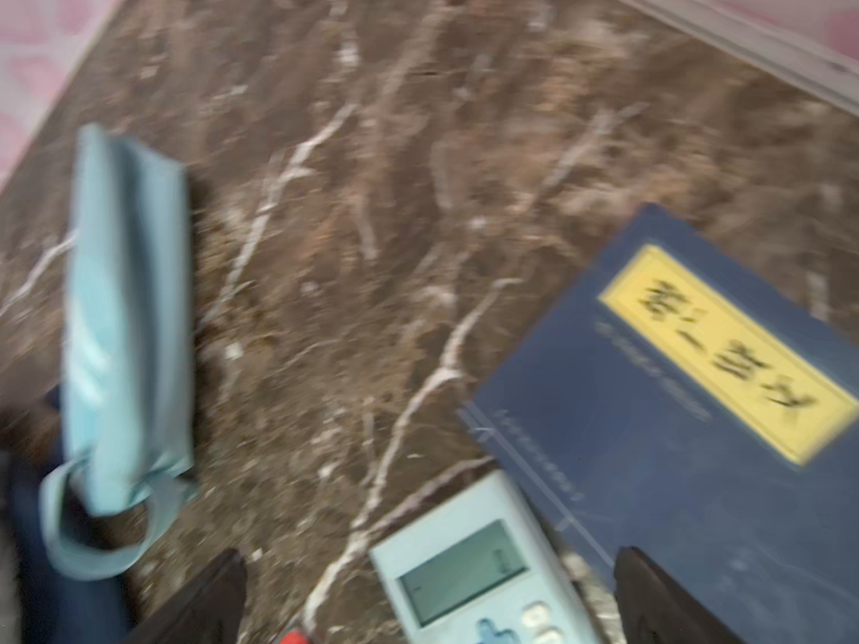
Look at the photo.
If the gripper's shell got scuffed by the navy book, which side, right or left in the camera's view, would the scuff least likely be on?
Answer:
left
If I slice the image with a vertical cut through the gripper, which piece, right or left, would contain the navy book?
Answer:
right
